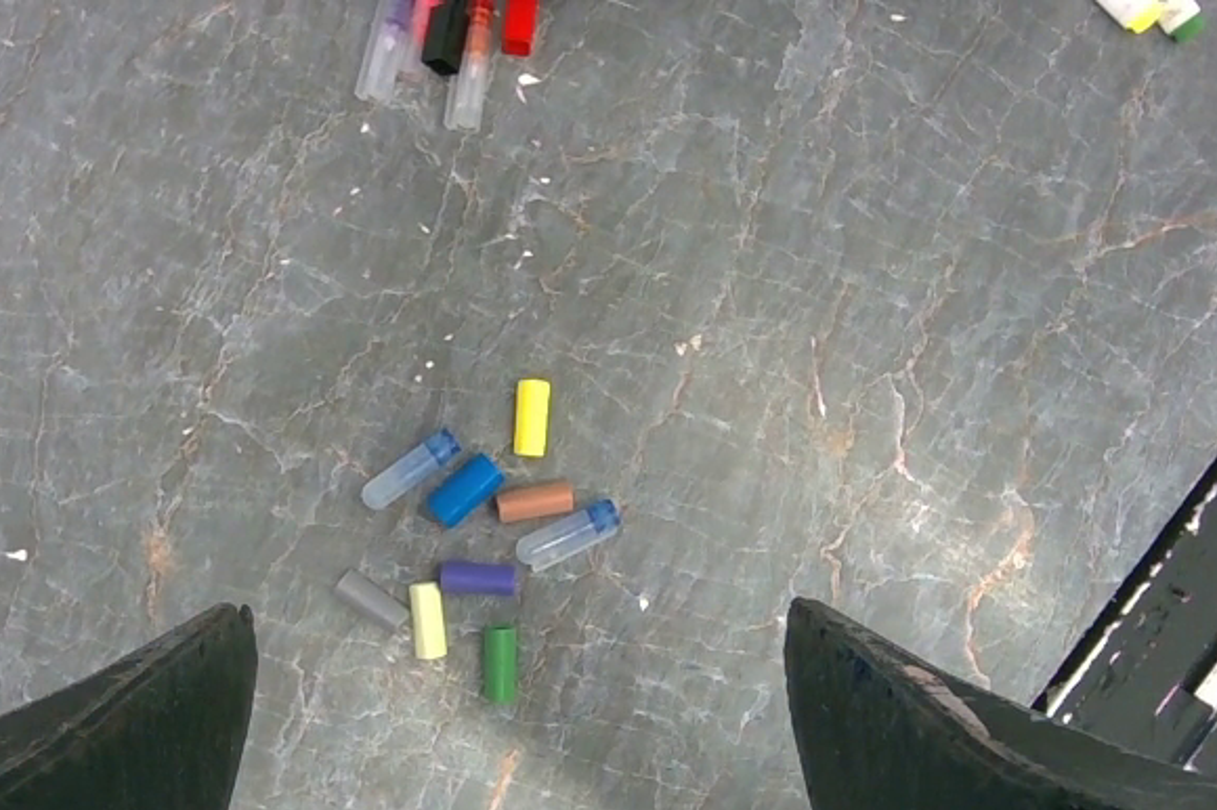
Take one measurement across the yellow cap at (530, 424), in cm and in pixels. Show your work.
Real size ~ 3.1 cm
Endpoints: (529, 456), (533, 381)
Apparent size = sqrt((533 - 529)**2 + (456 - 381)**2) = 75 px
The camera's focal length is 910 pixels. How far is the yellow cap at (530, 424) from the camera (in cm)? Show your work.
Depth = focal length * real size / apparent size = 910 * 3.1 / 75 = 37.6 cm
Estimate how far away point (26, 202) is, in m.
0.37
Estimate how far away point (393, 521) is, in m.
0.37
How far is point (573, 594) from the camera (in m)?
0.38
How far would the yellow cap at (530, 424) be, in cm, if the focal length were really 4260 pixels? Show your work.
Depth = focal length * real size / apparent size = 4260 * 3.1 / 75 = 176.1 cm
